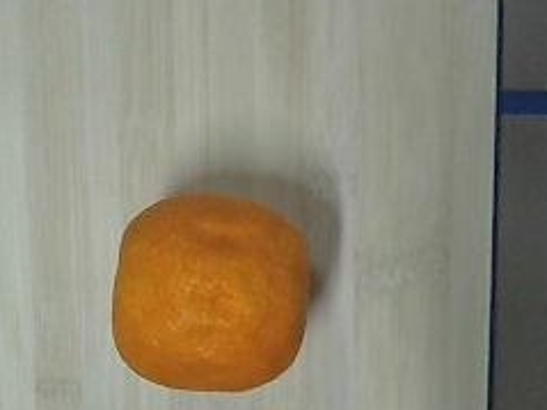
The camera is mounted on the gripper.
Prompt: Is the orange's width under 100 mm? True or false?
Response: true

Prompt: How far is the orange from where the picture was taken in millimeters? Digits only.
Response: 350

